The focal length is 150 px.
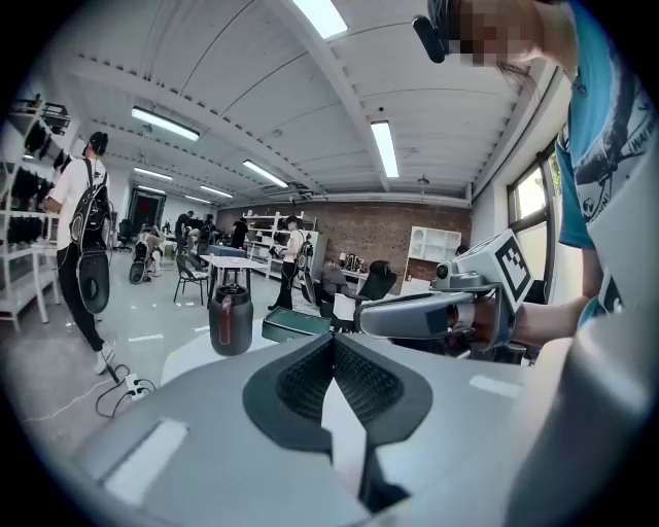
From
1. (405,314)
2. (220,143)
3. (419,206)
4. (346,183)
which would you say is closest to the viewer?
(405,314)

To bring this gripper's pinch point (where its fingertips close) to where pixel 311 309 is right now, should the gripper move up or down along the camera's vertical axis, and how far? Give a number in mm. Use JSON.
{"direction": "down", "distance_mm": 797}

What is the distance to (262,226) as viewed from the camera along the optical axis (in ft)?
15.528

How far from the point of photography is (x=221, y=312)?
0.317 metres

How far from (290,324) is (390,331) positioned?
512 millimetres

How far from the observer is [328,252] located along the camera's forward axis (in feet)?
13.478

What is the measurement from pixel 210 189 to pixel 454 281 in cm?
615.9

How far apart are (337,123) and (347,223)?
2.388 meters

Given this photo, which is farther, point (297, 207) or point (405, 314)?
point (297, 207)

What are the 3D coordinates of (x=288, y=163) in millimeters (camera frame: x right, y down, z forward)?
(-917, -2103, 2989)

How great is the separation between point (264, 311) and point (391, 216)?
3258mm

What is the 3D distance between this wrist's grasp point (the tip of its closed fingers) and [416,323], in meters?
0.062

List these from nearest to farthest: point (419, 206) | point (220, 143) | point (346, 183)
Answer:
point (220, 143) < point (419, 206) < point (346, 183)

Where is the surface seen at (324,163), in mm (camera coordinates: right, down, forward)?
(-132, -1995, 2890)

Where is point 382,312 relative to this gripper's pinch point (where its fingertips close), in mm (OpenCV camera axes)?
(35, -9, 14)

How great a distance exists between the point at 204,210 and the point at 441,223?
7.469 m

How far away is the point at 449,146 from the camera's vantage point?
5.375 feet

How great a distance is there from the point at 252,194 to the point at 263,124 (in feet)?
11.163

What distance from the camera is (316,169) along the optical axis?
3.177m

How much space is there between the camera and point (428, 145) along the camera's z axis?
1.772 metres

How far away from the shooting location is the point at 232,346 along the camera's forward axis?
36.4 cm

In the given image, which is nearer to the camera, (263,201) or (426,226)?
(426,226)

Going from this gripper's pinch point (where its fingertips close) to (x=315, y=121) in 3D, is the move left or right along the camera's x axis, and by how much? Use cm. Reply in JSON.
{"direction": "left", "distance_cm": 23.3}

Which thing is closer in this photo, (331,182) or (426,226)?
(426,226)

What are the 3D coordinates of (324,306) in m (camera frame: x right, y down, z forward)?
(-0.072, 0.517, 1.707)

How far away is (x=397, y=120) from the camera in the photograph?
1503mm

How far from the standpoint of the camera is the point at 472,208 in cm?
253.9
